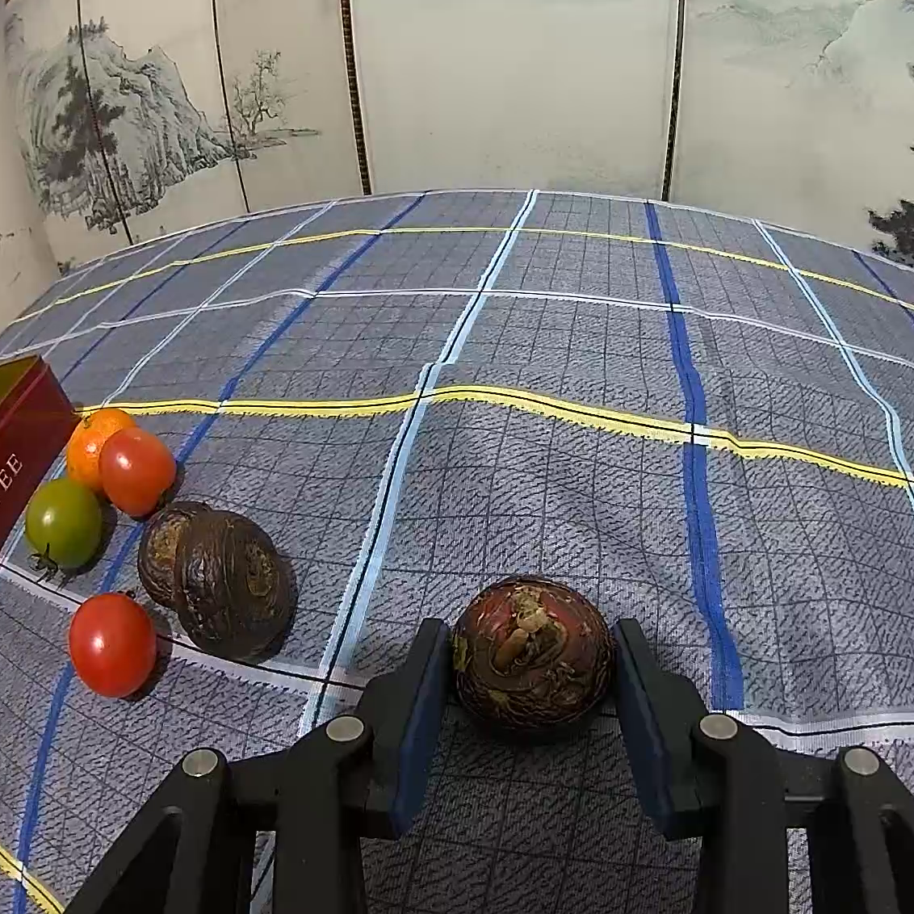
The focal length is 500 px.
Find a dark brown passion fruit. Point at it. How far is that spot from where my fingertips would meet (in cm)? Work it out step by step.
Where the fingertips would meet: at (530, 643), depth ≈ 12.9 cm
Dark brown passion fruit: at (534, 658), depth ≈ 10.2 cm
Ahead = object depth - fingertip depth = 10.2 - 12.9 = -2.7 cm
Right of the fingertips ≈ 0.1 cm
Down from the fingertips ≈ -0.4 cm
Straight-line distance = √(ahead² + right² + down²) = √((-2.7)² + 0.1² + (-0.4)²) = 2.7 cm
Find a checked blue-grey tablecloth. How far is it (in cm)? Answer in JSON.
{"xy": [571, 444], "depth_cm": 17.3}
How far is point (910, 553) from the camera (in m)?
0.141
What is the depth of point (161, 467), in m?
0.150
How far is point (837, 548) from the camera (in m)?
0.144
